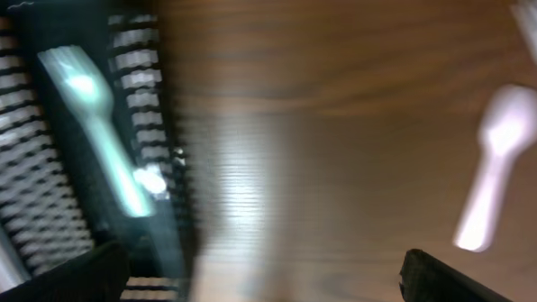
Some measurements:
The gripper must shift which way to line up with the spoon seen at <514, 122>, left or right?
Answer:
Right.
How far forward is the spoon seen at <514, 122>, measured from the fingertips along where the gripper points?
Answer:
15.5 cm.
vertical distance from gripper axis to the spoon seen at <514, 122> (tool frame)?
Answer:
Up: 0.3 cm.
